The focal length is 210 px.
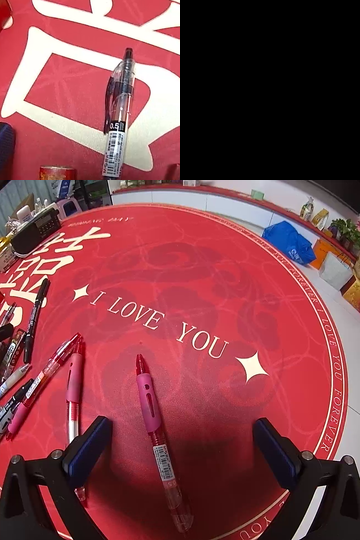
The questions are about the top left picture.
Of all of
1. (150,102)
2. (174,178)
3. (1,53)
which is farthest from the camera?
(1,53)

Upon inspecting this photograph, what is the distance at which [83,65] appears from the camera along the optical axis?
13.4 cm

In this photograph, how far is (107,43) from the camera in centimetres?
14.0

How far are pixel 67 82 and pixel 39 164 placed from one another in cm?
5.3

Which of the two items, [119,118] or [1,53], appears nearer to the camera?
[119,118]

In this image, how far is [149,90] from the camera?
0.124 meters

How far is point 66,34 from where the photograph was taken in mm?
145

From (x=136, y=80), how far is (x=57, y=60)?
0.174ft

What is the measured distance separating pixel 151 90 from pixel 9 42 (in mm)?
106

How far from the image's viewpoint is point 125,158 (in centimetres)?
11.0

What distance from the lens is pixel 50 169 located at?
100 millimetres

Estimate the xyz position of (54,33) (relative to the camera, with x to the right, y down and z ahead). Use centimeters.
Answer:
(-2.6, -4.1, 14.6)

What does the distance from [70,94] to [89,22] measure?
0.058m

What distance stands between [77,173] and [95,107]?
0.129 feet

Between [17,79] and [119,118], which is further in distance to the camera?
[17,79]

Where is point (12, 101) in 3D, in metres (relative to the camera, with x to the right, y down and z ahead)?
(-0.050, 0.008, 0.126)

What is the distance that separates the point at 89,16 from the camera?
0.150 m

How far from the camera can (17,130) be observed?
11.9 centimetres

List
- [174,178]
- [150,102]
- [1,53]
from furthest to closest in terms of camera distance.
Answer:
1. [1,53]
2. [150,102]
3. [174,178]

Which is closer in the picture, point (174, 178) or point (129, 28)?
point (174, 178)

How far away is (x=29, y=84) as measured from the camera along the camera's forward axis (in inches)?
5.13

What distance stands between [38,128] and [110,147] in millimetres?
43

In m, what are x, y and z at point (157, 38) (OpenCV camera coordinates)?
(0.048, -0.036, 0.139)
